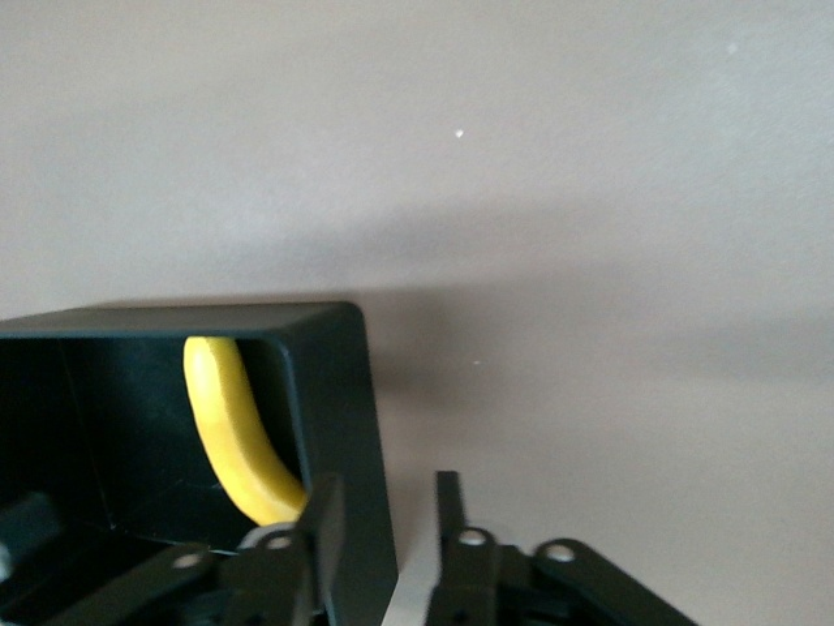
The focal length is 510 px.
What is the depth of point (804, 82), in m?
0.23
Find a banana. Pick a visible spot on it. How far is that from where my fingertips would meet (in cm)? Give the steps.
Where the fingertips would meet: at (387, 498), depth ≈ 16.4 cm
Banana: at (262, 488), depth ≈ 35.5 cm
Ahead = object depth - fingertip depth = 35.5 - 16.4 = 19.1 cm
Right of the fingertips ≈ -10.1 cm
Down from the fingertips ≈ 6.3 cm
Total distance = √(ahead² + right² + down²) = √(19.1² + (-10.1)² + 6.3²) = 22.5 cm
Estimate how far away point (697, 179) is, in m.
0.25
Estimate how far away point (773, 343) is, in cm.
25.7
